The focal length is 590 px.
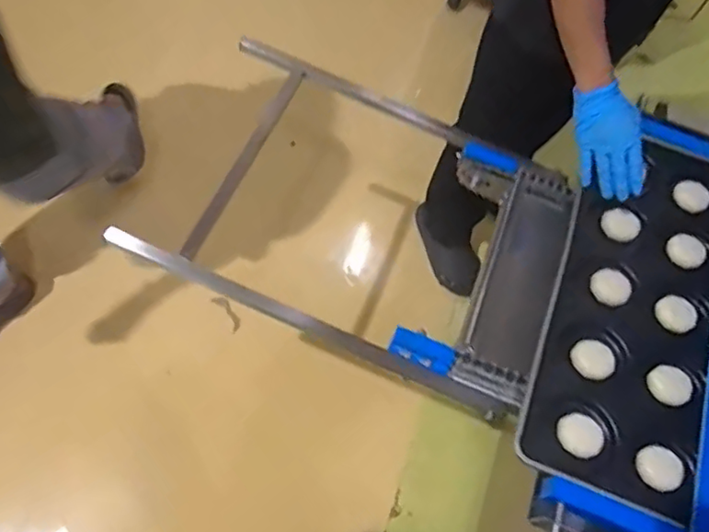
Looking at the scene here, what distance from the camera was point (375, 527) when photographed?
52.51 inches

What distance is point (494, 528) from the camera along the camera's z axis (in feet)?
4.167

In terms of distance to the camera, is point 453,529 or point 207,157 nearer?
point 453,529

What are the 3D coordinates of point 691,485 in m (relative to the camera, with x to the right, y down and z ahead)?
(0.415, 0.270, 0.731)

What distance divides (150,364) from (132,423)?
0.151 metres

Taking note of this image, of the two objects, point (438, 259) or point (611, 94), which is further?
point (438, 259)

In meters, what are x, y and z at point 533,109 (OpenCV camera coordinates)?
(0.355, -0.309, 1.173)

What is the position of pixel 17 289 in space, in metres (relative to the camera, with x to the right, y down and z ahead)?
(-0.805, 0.056, 1.401)

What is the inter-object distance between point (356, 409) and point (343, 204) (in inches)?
24.70

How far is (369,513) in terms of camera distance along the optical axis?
135.3 cm

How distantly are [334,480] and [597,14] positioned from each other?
1.106 m

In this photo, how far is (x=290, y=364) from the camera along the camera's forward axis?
4.972ft

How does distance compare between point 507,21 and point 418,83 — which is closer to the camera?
point 507,21

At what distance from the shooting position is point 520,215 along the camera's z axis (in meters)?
0.961

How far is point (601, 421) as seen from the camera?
764 millimetres

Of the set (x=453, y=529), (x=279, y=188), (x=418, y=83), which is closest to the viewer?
(x=453, y=529)

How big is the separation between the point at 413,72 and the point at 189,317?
47.18 inches

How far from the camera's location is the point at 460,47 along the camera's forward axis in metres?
2.088

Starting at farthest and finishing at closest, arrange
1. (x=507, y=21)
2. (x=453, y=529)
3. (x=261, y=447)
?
1. (x=261, y=447)
2. (x=453, y=529)
3. (x=507, y=21)

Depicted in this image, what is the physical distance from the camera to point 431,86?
84.19 inches

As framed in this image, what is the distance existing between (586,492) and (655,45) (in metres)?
1.913

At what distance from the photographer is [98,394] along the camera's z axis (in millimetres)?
1476

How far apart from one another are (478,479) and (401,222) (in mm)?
705
